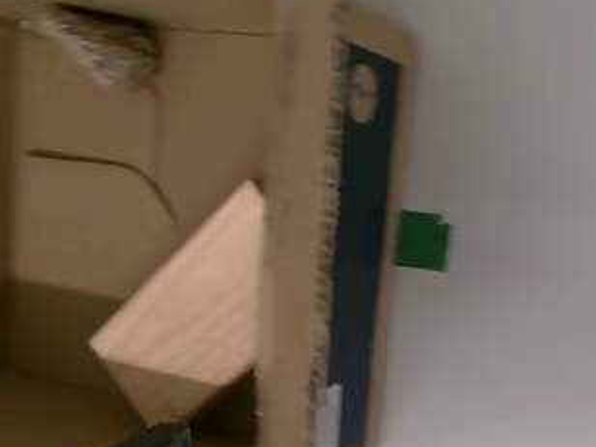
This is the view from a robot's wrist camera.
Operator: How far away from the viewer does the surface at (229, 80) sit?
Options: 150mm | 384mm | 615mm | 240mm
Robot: 384mm
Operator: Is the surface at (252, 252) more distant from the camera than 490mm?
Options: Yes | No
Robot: No
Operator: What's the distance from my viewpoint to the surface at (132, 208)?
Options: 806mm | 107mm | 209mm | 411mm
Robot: 411mm
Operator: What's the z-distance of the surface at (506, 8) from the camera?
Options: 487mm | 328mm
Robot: 328mm
